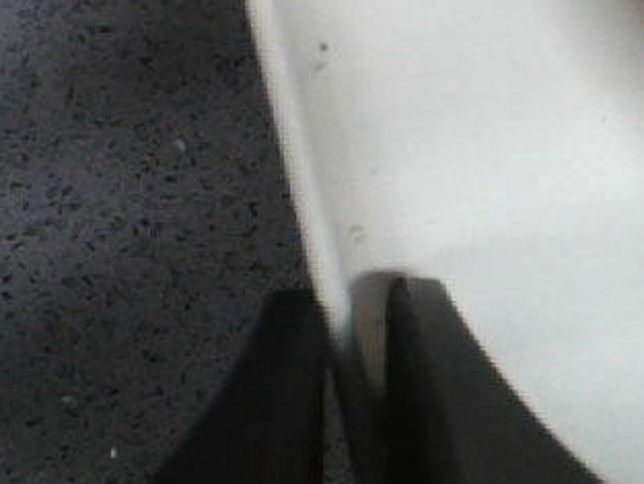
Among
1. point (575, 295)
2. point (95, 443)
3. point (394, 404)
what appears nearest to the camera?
point (394, 404)

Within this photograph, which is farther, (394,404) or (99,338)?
(99,338)

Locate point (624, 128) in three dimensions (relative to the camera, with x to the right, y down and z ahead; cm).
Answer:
(3.7, -1.4, 12.2)

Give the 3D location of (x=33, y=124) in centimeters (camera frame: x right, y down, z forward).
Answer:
(-6.4, -2.6, 22.4)

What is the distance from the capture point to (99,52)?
226 millimetres

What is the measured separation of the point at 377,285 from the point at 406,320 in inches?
0.65

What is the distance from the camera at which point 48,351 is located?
223 millimetres

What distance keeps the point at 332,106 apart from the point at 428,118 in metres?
0.01

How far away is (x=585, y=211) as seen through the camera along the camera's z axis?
122 millimetres

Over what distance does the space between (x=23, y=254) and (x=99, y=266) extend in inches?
0.65

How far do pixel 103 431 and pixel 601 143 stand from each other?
0.14 metres

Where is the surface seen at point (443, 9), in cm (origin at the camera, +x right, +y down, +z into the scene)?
(1.5, -2.8, 11.7)

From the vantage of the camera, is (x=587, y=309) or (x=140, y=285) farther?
(x=140, y=285)

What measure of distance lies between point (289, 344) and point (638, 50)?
5.7 centimetres

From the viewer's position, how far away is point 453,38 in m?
0.12

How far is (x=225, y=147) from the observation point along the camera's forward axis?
0.23 metres

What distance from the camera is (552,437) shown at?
85mm

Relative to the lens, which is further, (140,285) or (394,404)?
(140,285)

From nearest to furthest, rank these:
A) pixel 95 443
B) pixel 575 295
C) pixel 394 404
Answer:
1. pixel 394 404
2. pixel 575 295
3. pixel 95 443

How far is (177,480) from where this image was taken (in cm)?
7.9

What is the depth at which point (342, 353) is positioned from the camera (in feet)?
0.37

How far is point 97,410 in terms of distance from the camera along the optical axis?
22.4 centimetres

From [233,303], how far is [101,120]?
0.05 meters
